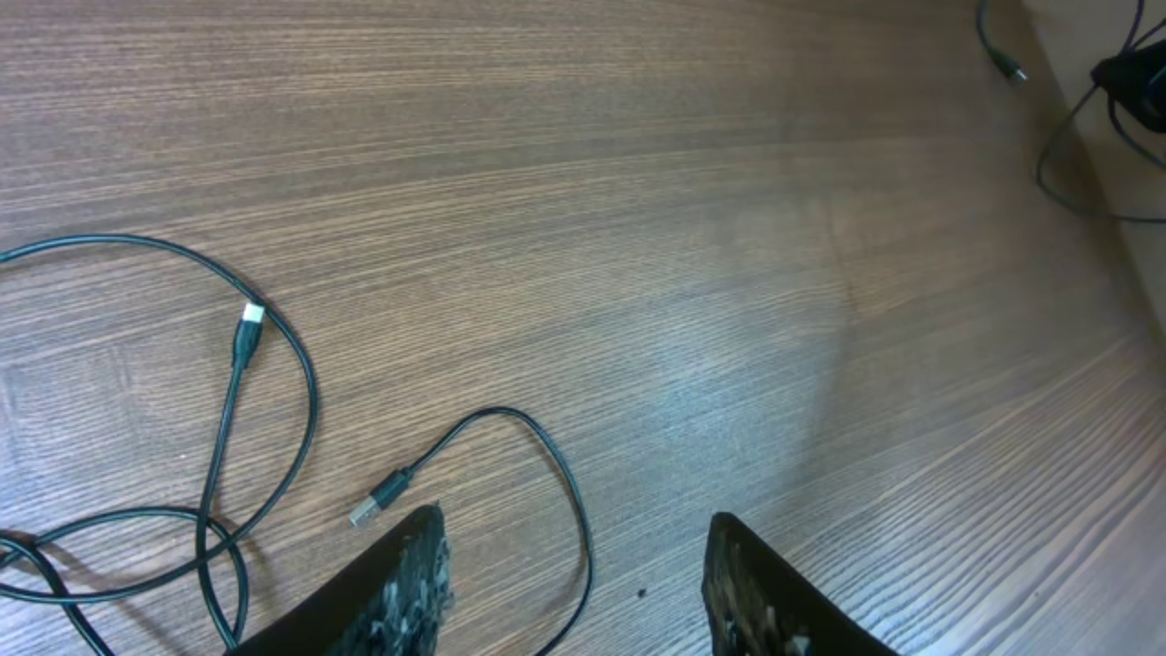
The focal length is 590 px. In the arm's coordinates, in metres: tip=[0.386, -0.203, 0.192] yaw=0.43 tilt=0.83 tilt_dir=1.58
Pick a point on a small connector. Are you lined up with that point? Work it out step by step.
Small connector: pixel (394, 483)
Where the gripper would land if lowered vertically: (399, 513)
Gap right in the image ≈ -0.005 m
Gap up in the image ≈ 0.013 m
Image right, in the arm's axes = (cos(yaw), sin(yaw)) = (cos(0.43), sin(0.43)) = (0.909, 0.417)
Image up, in the arm's axes = (-sin(yaw), cos(yaw)) = (-0.417, 0.909)
Move = gap right × image right + gap up × image up = -0.005 × (0.909, 0.417) + 0.013 × (-0.417, 0.909) = (-0.010, 0.010) m
Goal = tip + move = (0.386, -0.203) + (-0.010, 0.010) = (0.376, -0.193) m
Distance to move = √((-0.010)² + 0.010²) = 0.014 m
Lined up (within 0.02 m)? 0.014 < 0.02, so yes
